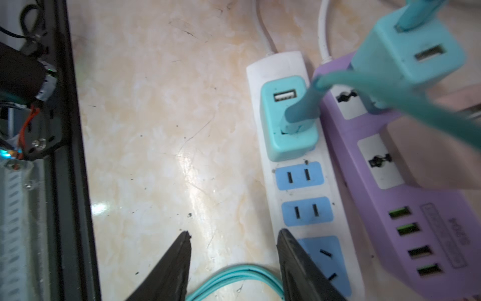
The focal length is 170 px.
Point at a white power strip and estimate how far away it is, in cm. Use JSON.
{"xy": [283, 65], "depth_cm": 14.8}
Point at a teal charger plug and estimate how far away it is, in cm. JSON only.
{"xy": [413, 57], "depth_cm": 8.4}
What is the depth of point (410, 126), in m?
0.090
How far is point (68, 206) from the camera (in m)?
0.206
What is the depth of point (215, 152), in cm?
17.8
